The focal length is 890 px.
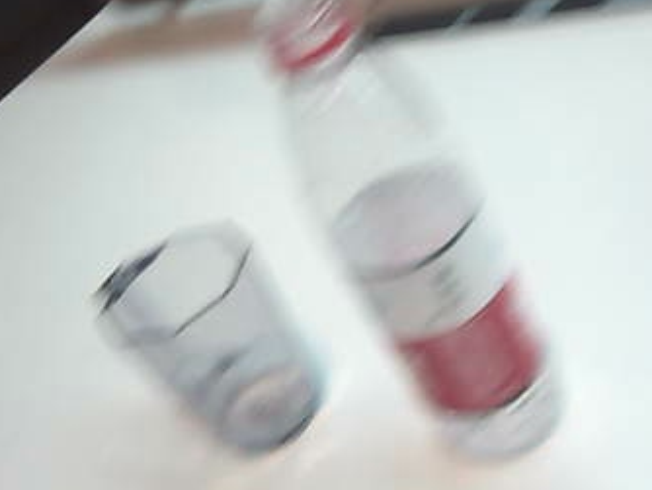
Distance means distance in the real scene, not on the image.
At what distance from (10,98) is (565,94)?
756 mm

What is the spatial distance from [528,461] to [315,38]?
212 mm

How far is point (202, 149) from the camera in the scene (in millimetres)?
776

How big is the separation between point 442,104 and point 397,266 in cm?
36.2

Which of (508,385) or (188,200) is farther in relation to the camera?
(188,200)

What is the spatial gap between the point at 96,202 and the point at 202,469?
37.4 cm

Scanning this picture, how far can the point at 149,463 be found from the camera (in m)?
0.495

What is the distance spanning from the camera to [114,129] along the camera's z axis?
89.8cm

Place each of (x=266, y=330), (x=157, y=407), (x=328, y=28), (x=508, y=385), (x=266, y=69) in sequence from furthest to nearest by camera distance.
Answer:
(x=266, y=69), (x=157, y=407), (x=266, y=330), (x=508, y=385), (x=328, y=28)

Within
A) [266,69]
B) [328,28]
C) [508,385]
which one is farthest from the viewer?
[266,69]

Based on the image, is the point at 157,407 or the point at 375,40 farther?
the point at 375,40

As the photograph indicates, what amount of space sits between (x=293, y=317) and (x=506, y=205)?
0.146m

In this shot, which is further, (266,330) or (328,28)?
(266,330)

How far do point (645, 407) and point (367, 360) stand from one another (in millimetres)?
153

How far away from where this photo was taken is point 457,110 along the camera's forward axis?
0.647 m

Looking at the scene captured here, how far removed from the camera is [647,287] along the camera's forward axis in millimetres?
438

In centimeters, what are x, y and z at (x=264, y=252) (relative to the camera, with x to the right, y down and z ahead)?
(-4.2, 0.5, 60.9)

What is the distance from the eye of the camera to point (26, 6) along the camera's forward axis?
1.370 m

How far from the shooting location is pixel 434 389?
1.220 feet

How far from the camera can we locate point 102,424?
21.26 inches

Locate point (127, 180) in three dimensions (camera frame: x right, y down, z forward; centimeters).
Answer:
(-17.6, -5.7, 79.1)

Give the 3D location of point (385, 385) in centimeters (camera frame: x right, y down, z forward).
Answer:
(3.1, 7.4, 46.3)

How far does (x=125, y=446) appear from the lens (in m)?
0.515
